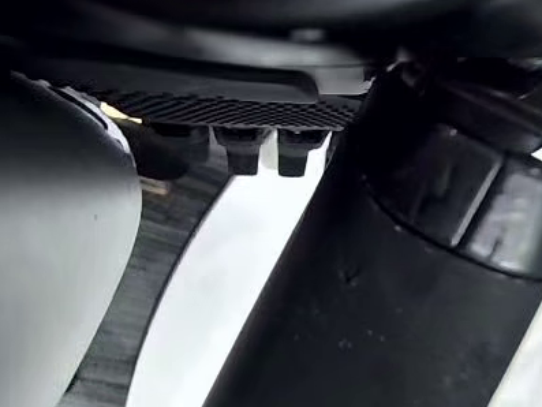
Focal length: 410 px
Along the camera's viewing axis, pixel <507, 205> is 6 centimeters out.
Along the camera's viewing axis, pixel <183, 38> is 6 centimeters out.
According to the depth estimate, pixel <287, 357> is 7 centimeters from the camera.
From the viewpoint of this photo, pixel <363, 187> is 7 centimeters away.
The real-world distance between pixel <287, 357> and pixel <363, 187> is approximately 3 centimeters.
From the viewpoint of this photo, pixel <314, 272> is 7 centimeters away.
